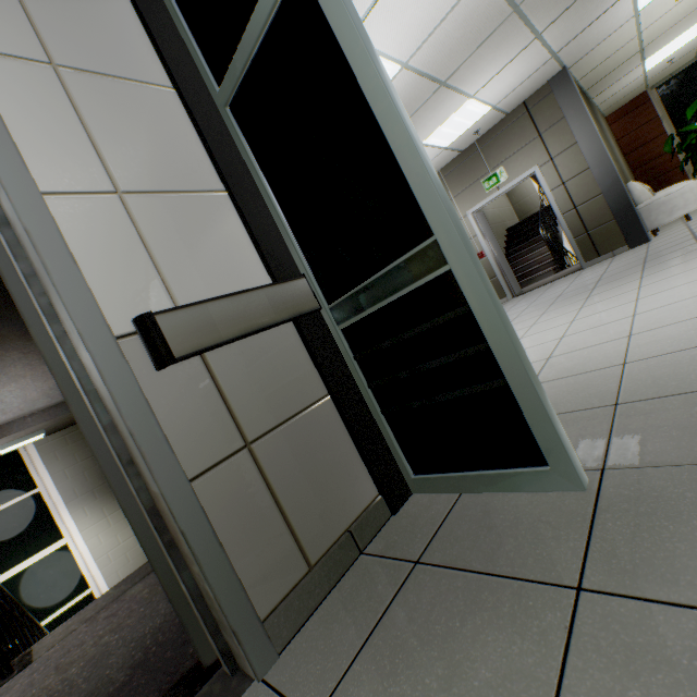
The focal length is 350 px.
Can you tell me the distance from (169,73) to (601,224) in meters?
7.25

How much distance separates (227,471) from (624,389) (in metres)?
1.77

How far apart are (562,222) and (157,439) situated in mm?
7735

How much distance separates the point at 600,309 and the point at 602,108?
964cm

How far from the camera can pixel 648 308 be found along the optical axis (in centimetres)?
257

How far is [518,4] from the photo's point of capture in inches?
154

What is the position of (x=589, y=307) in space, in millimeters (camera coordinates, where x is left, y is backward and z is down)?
(-2412, -3484, -408)

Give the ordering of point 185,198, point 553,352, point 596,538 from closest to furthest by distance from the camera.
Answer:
point 596,538 < point 185,198 < point 553,352

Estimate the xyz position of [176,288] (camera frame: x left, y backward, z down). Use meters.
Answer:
(0.62, -1.26, -0.22)

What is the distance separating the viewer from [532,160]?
21.8 ft

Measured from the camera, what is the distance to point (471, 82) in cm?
495

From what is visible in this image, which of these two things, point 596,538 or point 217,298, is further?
point 217,298

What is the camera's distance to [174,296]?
1.24m

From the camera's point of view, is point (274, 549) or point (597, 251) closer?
point (274, 549)

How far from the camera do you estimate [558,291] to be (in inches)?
218

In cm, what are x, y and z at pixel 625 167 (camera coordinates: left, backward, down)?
(-727, -914, -476)

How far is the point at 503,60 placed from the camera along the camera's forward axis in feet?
15.8

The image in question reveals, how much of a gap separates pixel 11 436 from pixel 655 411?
6081 millimetres

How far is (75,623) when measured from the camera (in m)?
2.10

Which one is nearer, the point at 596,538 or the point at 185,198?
the point at 596,538

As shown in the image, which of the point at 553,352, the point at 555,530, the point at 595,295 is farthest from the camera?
the point at 595,295

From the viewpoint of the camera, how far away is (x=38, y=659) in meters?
1.87

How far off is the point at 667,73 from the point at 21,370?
14.9 m
